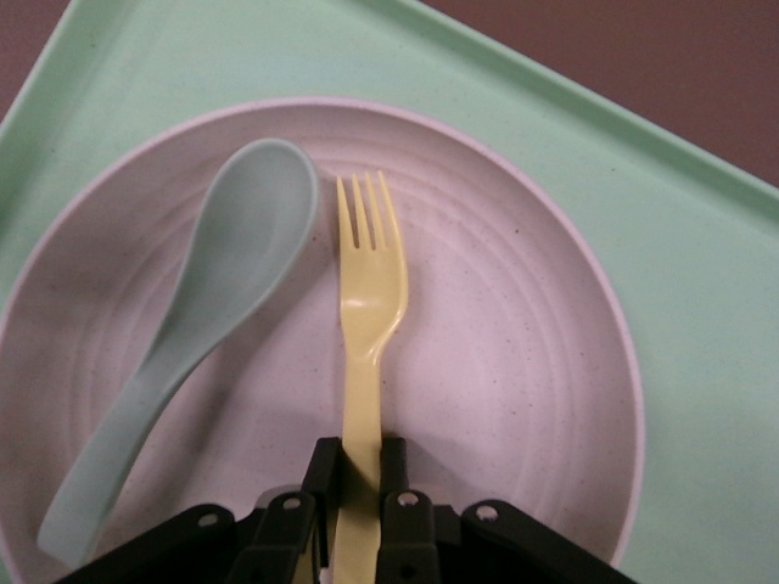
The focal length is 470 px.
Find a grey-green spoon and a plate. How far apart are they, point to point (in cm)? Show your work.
Grey-green spoon: at (256, 222), depth ≈ 15.1 cm
Plate: at (513, 382), depth ≈ 16.0 cm
Difference in the image plane ≈ 10.0 cm
Depth difference = 16.0 − 15.1 = 0.9 cm
Straight-line distance = √(difference in the image plane² + depth difference²) = √(10.0² + 0.9²) = 10.0 cm
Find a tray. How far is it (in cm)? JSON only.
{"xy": [677, 225], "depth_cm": 16.5}
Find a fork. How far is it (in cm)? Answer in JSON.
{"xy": [374, 276], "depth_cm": 15.7}
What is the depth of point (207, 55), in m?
0.172
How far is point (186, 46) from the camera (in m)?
0.172
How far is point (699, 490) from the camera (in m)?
0.161
